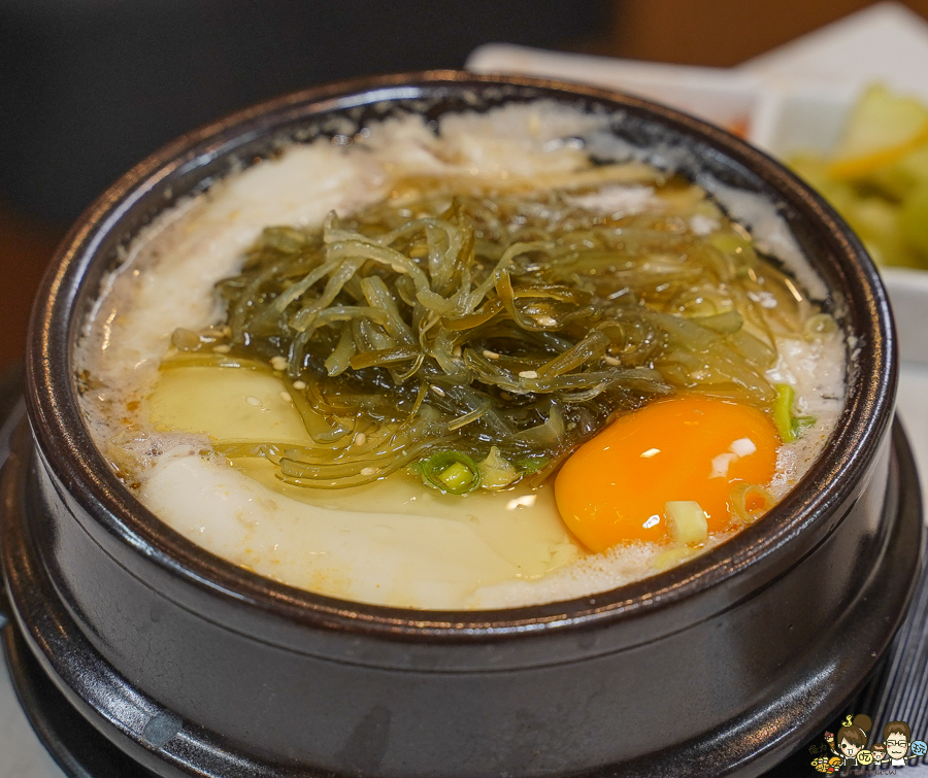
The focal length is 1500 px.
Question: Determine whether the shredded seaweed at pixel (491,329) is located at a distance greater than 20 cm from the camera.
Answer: Yep

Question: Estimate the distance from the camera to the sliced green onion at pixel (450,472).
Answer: 25.9 cm

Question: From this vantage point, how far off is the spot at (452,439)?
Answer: 26.4 cm

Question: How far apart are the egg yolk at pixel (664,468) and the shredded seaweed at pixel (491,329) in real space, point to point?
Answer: 4.1 cm

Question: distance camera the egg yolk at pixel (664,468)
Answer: 26.0 cm

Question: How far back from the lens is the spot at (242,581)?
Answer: 22.4 cm

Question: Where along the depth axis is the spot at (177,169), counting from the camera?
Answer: 30.8 cm

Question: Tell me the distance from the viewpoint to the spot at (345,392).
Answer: 27.6 cm

